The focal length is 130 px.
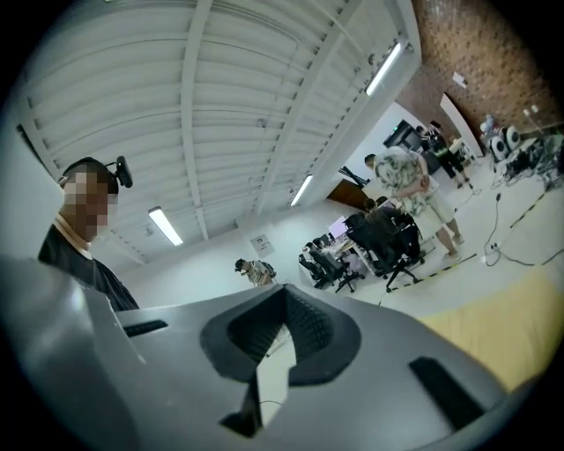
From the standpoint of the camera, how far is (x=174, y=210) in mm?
2106

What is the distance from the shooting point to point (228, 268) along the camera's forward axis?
10.211 ft

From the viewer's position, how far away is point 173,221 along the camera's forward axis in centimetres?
227.5

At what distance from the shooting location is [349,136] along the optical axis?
296.5cm

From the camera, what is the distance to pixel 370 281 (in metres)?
2.040

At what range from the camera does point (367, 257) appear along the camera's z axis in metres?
2.222

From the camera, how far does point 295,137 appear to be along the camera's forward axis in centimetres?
240.2

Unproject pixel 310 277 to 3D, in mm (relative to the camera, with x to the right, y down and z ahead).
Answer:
(813, 1624, 3689)

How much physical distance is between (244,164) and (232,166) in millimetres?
240

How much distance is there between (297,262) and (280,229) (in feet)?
3.844

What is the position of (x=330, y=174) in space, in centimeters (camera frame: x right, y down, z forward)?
(152.2, -154.1, 403.2)

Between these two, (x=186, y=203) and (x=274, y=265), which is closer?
(x=186, y=203)

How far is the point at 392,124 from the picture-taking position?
504.3 cm

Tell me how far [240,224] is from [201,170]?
84.33 inches

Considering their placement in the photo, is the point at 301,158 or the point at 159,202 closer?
the point at 159,202

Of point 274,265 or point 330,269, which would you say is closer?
point 330,269

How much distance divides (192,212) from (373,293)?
3.591 meters
